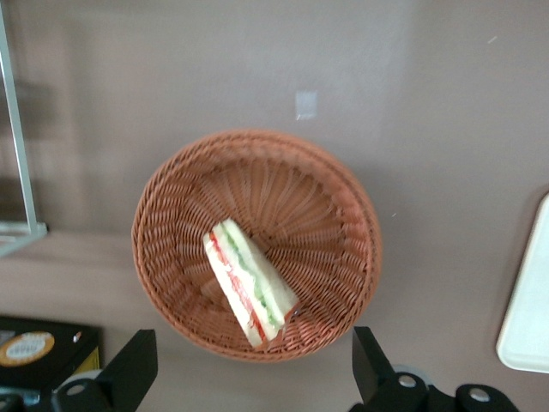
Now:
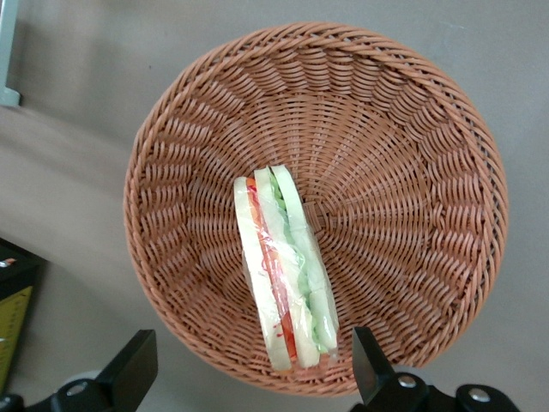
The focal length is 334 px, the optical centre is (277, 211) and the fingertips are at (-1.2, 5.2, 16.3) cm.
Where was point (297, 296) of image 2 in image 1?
[255, 301]
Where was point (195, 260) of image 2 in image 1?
[198, 294]
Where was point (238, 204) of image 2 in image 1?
[208, 253]
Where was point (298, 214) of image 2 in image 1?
[245, 249]
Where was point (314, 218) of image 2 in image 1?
[261, 244]
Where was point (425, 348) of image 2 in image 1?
[346, 317]
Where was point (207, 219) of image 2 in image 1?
[195, 265]
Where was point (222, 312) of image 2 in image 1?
[227, 321]
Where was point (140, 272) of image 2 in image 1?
[164, 315]
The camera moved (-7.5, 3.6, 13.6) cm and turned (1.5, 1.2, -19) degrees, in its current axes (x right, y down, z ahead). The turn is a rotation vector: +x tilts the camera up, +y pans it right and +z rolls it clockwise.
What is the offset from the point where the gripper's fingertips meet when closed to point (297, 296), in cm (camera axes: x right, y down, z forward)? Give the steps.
Same point in image 1: (255, 301)
Lens distortion: small
Corrected for the turn = (255, 301) rotated by (-1.5, -1.2, 19) degrees = (218, 297)
Disparity in x = 218 - 297 = -79 px
Pixels from centre = 218 - 277 = -59 px
Depth = (focal length · move right - pixels from centre · move ahead) / disparity = (334 · (-7.5) - (-59) · 13.6) / (-79) = (-2505 - (-802.4)) / (-79) = -1702.6 / (-79) = 21.6 cm
Right of the camera = (x - centre x) · depth / focal length = (297 - 277) · 21.6 / 334 = 1.3 cm
Down from the camera = (y - centre y) · depth / focal length = (296 - 211) · 21.6 / 334 = 5.5 cm
Offset = (right, down, depth) - fingertips = (1.3, 5.5, 21.6) - (-1.2, 5.2, 16.3) = (2.5, 0.3, 5.3) cm
If I closed now, would that point be between the fingertips? no
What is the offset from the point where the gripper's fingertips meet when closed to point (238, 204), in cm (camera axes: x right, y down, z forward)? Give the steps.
Same point in image 1: (208, 253)
Lens distortion: small
Corrected for the turn = (208, 253) rotated by (-1.5, -1.2, 19) degrees = (189, 236)
Disparity in x = 189 - 238 = -49 px
Pixels from centre = 189 - 277 = -88 px
Depth = (focal length · move right - pixels from centre · move ahead) / disparity = (334 · (-7.5) - (-88) · 13.6) / (-49) = (-2505 - (-1196.8)) / (-49) = -1308.2 / (-49) = 26.7 cm
Right of the camera = (x - centre x) · depth / focal length = (238 - 277) · 26.7 / 334 = -3.1 cm
Down from the camera = (y - centre y) · depth / focal length = (204 - 211) · 26.7 / 334 = -0.6 cm
Offset = (right, down, depth) - fingertips = (-3.1, -0.6, 26.7) - (-1.2, 5.2, 16.3) = (-1.9, -5.8, 10.4) cm
If I closed now, would that point be between the fingertips? no
